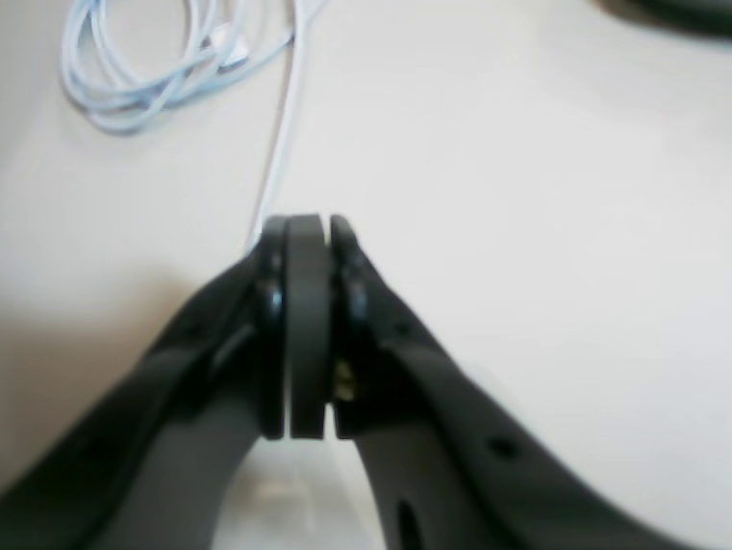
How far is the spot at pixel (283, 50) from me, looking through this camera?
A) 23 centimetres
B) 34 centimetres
A
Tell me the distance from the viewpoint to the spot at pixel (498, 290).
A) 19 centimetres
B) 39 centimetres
A
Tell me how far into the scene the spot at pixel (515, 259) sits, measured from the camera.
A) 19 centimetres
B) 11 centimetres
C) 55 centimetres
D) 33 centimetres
A
